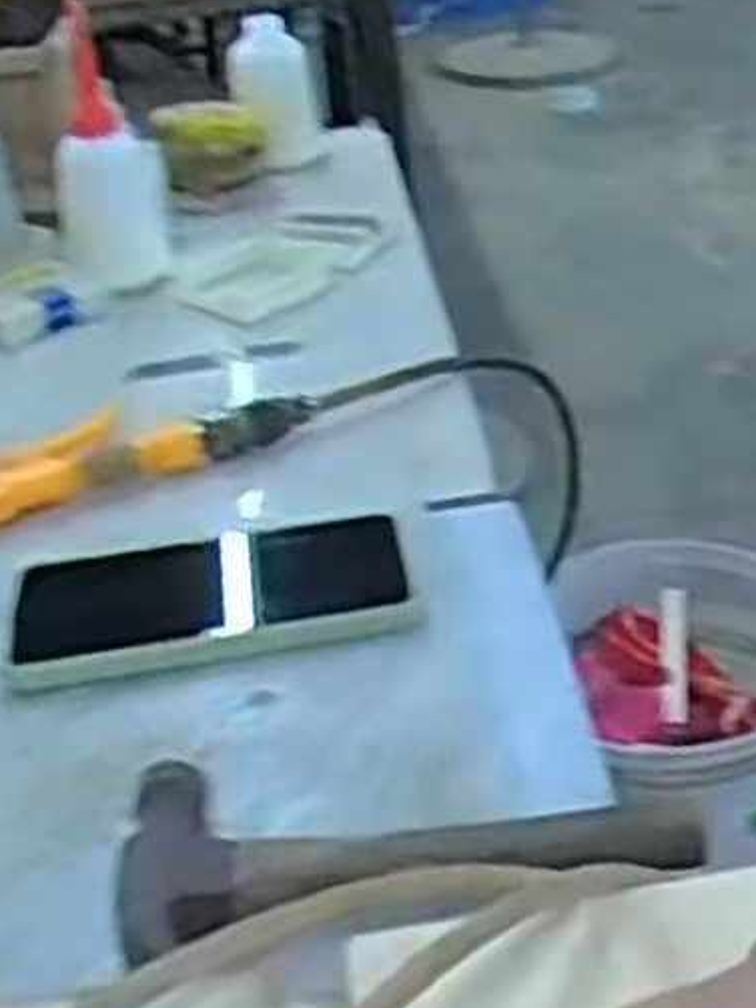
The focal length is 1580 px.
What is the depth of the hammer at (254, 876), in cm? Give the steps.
Opposite edges: (115, 921), (696, 816)
Physical span parallel to the image plane ~ 19.9 cm
Span in pixels = sqrt((696 - 115)**2 + (921 - 816)**2) = 590 px
Depth = focal length * physical span / span in pixels = 1580 * 19.9 / 590 = 53.3 cm
